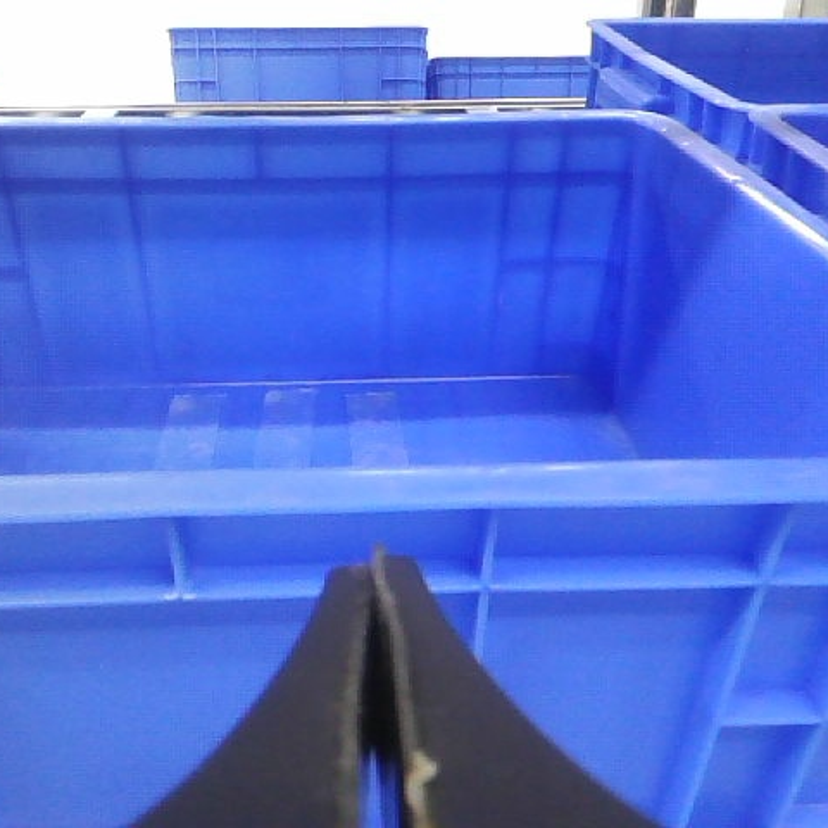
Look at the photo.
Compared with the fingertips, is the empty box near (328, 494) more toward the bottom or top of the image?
Top.
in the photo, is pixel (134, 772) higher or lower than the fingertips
Lower.
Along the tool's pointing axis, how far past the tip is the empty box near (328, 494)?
53 mm.
